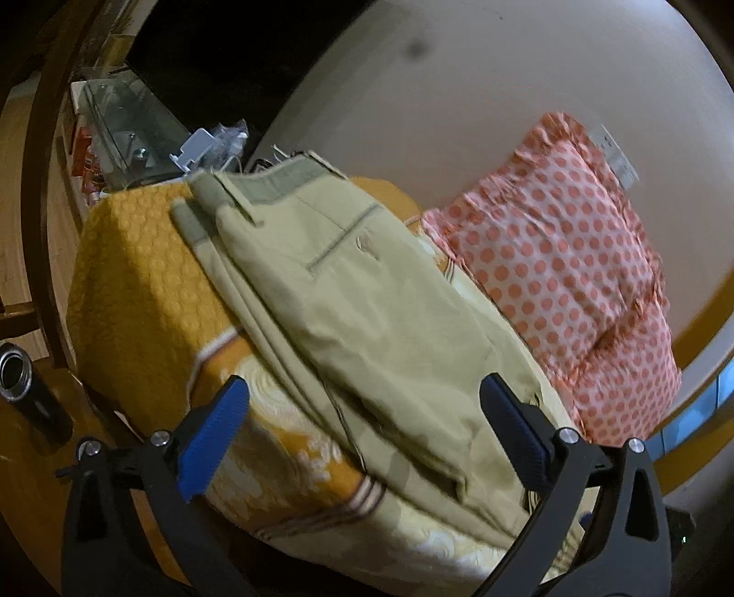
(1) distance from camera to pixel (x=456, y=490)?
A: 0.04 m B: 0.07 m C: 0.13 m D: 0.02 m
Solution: C: 0.13 m
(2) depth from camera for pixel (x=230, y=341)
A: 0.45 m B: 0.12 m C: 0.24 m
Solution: B: 0.12 m
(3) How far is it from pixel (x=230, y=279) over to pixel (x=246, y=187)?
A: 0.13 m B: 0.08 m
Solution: B: 0.08 m
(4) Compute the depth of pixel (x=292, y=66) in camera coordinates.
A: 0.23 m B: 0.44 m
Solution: B: 0.44 m
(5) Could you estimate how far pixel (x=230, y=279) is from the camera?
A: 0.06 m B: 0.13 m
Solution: B: 0.13 m
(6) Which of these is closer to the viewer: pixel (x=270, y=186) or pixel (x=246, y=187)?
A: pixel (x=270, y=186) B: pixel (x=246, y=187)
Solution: B: pixel (x=246, y=187)
